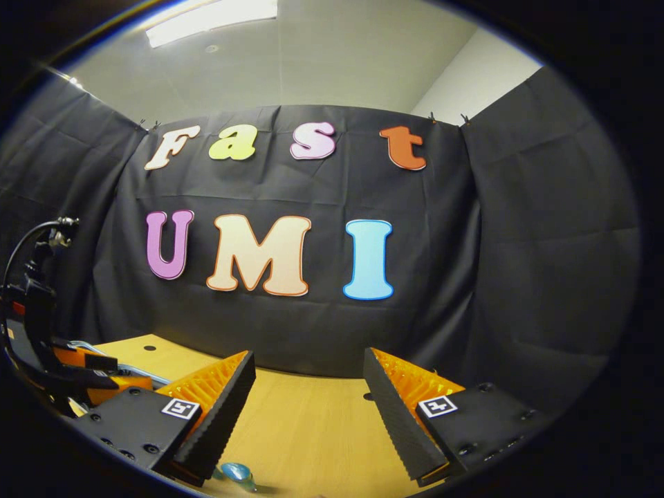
Q1. Distance to the spot at pixel (180, 146) exceeds distance to the spot at pixel (164, 339) by how much in cm? A rough figure will do. Number only.
A1. 13

Q2. If I'm looking through this camera, how far away is the spot at pixel (380, 106) in cm? A rough figure will do. Number only.
A2. 207

Q3. What's the camera depth reading for the spot at pixel (445, 162) in cm? A rough figure will do. Number only.
A3. 83

